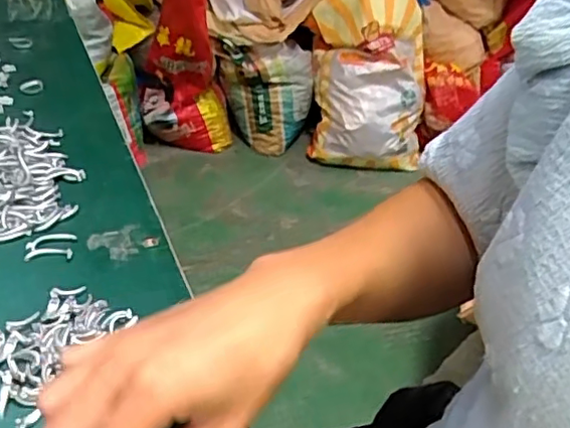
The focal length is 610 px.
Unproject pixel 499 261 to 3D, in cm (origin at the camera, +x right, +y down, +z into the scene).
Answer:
(8.8, 2.0, 25.9)

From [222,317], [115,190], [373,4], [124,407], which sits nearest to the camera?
[124,407]

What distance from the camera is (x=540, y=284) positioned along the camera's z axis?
0.751 ft

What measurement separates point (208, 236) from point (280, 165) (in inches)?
15.31

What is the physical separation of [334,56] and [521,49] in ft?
5.350

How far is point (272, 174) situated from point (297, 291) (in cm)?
155.5

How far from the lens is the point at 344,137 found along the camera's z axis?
6.054 feet

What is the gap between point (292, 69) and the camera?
1880mm

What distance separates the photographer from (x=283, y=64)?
1.851 meters

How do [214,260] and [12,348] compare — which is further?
[214,260]

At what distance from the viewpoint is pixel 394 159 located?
1905 millimetres

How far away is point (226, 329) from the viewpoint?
258 millimetres

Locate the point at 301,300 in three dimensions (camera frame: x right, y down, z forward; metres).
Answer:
(0.007, 0.039, 0.277)

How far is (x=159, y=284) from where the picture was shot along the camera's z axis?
37.7 centimetres

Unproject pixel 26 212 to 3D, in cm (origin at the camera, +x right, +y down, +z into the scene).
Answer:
(-17.6, -0.1, 40.2)

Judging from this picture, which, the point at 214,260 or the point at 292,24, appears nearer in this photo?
the point at 214,260

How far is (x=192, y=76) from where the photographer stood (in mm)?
1743

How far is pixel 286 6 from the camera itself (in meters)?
1.932

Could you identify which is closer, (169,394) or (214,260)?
(169,394)

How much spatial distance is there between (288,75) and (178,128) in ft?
1.218

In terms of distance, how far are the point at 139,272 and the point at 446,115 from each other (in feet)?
5.441

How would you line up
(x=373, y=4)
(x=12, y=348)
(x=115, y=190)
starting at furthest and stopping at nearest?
(x=373, y=4) > (x=115, y=190) > (x=12, y=348)

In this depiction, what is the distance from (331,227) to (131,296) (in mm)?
1453
